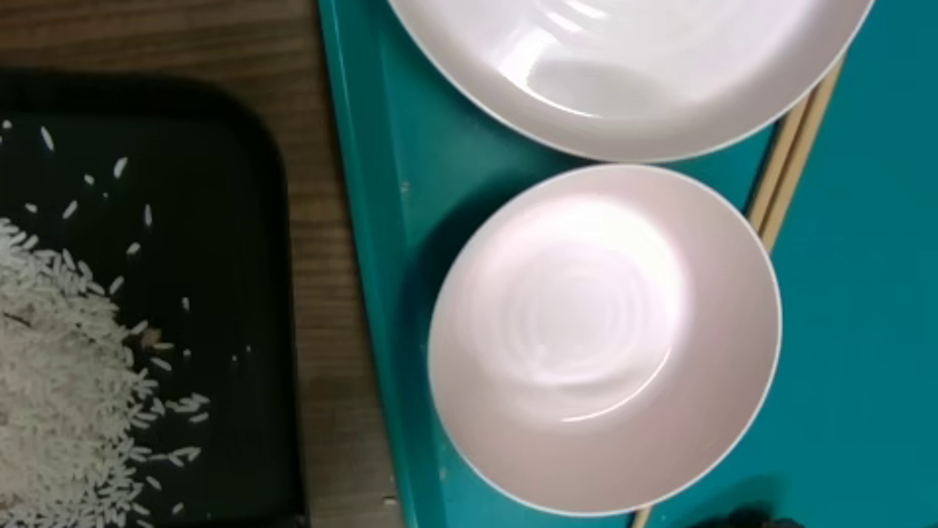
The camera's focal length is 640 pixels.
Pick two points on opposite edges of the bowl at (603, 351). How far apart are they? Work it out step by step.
Physical size ≈ 11.9 cm
Edge pixels: (475, 469), (735, 208)
Size in the image = √((735 - 475)² + (469 - 208)²) = 368 px
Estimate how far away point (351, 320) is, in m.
0.234
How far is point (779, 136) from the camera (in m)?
0.243
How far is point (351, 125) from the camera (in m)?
0.203
